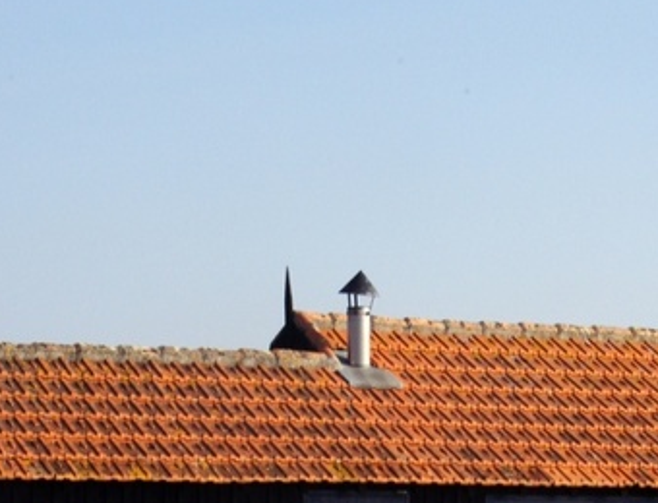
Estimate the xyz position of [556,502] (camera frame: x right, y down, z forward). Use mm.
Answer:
(2552, 2813, 24351)

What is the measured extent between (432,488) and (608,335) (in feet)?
16.7

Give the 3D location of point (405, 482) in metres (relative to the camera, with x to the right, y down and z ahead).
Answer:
(0.82, 2.49, 23.46)

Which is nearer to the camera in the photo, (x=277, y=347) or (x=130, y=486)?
(x=130, y=486)

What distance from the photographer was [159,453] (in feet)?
76.3

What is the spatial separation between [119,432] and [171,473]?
931 millimetres

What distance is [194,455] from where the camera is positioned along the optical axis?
76.6 ft

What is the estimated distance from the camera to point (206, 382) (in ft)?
82.0

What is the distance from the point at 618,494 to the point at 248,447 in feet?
14.0

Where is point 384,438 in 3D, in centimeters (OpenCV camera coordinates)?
(61, 208, 2427)

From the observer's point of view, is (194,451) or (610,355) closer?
(194,451)

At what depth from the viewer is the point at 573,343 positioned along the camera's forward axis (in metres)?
27.8

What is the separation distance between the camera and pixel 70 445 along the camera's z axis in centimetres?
2301

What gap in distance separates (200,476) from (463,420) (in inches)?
143

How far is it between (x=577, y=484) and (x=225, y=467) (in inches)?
156

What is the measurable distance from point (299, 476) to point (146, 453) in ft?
5.37

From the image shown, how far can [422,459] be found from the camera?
78.7ft

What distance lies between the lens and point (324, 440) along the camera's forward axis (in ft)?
78.7

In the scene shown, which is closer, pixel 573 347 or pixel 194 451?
pixel 194 451

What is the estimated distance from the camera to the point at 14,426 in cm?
2318

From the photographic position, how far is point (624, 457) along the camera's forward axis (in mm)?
24817
